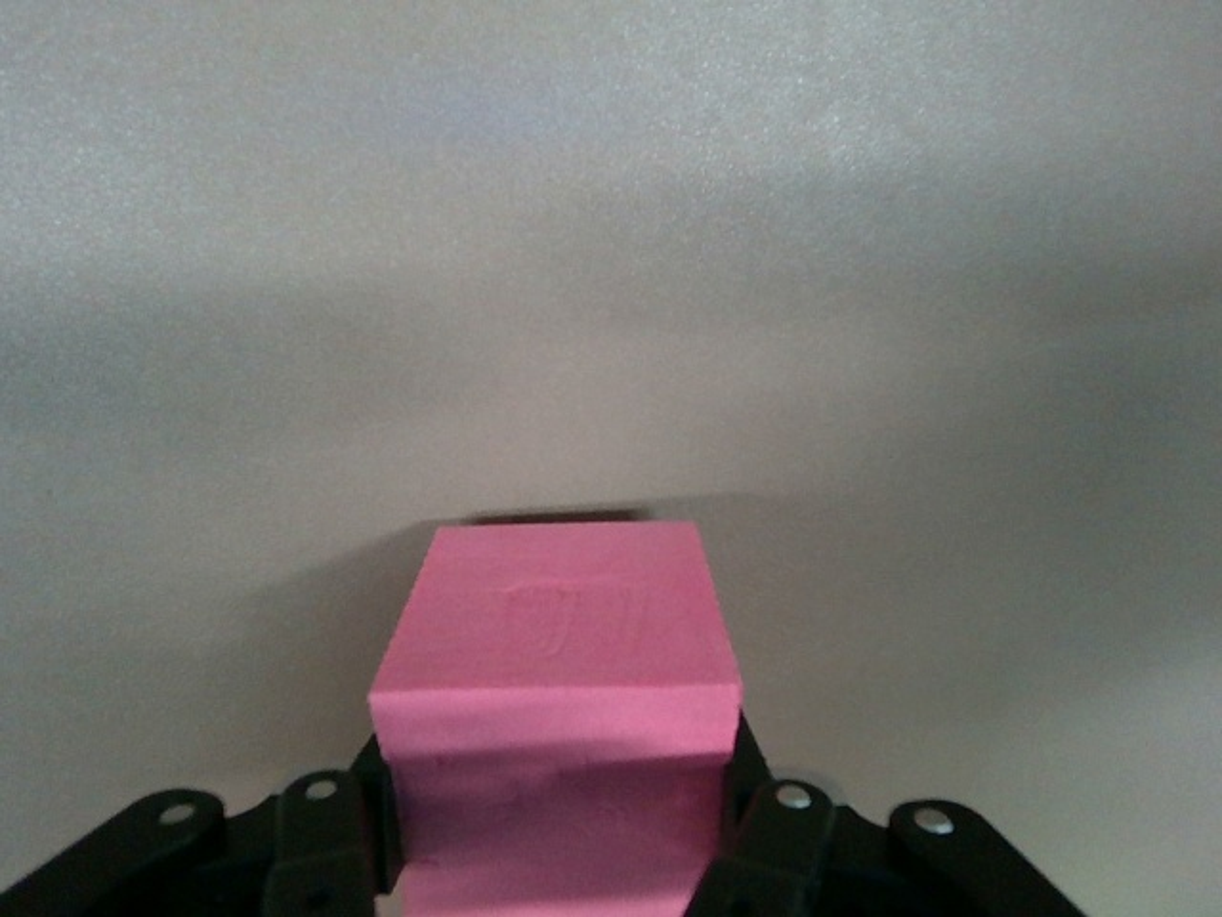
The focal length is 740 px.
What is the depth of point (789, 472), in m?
0.191
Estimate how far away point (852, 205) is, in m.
0.171
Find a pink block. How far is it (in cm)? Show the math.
Pixel: (558, 692)
Edges: (375, 719), (736, 719)
Apparent size = 736 - 375 = 361 px
Real size ≈ 5.8 cm
Depth = focal length · real size / apparent size = 740 · 5.8 / 361 = 11.9 cm
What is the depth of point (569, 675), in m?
0.119
